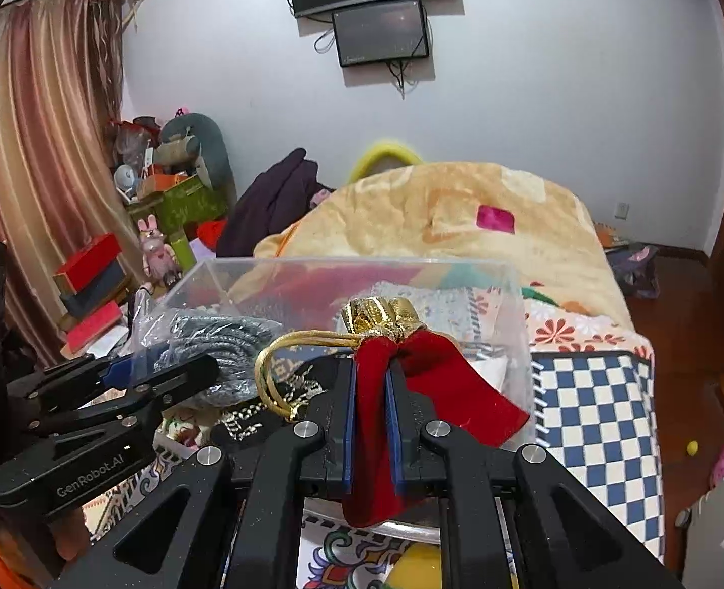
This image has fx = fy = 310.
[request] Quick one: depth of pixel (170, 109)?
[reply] 1.40 m
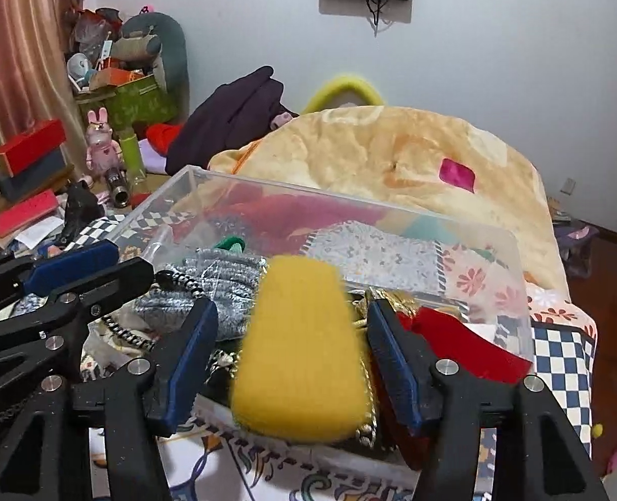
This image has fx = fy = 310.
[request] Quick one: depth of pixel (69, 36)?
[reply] 1.13 m
